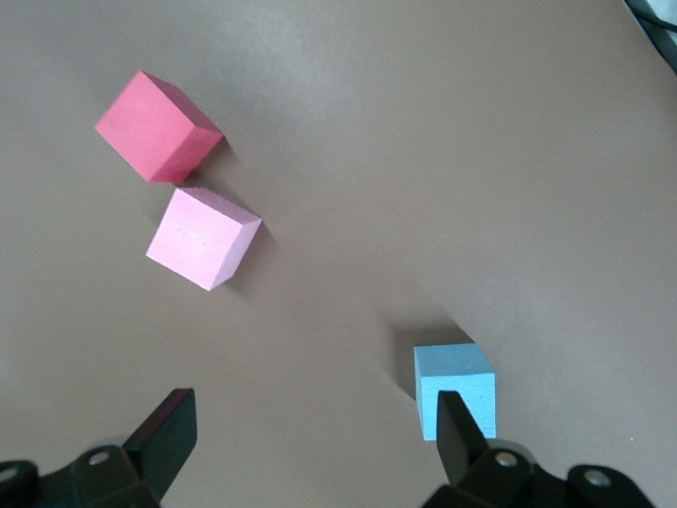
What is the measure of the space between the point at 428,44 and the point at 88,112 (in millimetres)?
311

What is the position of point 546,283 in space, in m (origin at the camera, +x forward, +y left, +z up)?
(0.373, -0.187, -0.022)

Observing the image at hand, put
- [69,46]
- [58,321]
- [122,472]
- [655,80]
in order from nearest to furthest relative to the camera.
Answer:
[122,472] < [655,80] < [69,46] < [58,321]

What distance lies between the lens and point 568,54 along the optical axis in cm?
33.7

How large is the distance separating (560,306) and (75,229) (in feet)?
1.530

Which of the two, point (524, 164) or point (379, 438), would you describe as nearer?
point (524, 164)

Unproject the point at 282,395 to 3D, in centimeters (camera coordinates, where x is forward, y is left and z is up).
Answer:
(41.3, 5.9, -13.8)

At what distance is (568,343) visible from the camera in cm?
38.2

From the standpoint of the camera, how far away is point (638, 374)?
15.06 inches

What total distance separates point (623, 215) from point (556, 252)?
0.064m

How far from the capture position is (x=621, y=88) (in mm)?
339

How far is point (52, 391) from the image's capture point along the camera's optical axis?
1.416ft

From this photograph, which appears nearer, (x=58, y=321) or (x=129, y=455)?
(x=129, y=455)

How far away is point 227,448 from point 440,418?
1.159 feet

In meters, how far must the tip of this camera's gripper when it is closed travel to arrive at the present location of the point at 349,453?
0.291

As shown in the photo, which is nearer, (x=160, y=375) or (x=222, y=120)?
(x=222, y=120)

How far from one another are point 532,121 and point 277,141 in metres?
0.221

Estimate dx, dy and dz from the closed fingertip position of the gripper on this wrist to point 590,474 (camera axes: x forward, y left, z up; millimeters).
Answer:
(-68, -69, 11)

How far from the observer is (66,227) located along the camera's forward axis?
396mm

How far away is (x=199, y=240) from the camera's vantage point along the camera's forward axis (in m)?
0.327

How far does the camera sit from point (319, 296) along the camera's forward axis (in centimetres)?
39.1

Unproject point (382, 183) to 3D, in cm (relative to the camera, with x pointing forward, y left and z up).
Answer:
(36.7, -3.6, 6.7)

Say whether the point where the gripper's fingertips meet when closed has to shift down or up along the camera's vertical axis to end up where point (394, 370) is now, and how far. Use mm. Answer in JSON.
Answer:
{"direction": "down", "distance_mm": 47}

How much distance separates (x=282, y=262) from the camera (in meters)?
0.387

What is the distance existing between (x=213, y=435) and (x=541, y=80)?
18.08 inches

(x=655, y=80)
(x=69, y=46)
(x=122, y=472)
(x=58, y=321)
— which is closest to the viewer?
(x=122, y=472)

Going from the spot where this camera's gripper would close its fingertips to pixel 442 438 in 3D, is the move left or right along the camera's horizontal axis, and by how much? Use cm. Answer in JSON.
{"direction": "right", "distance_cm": 4.5}
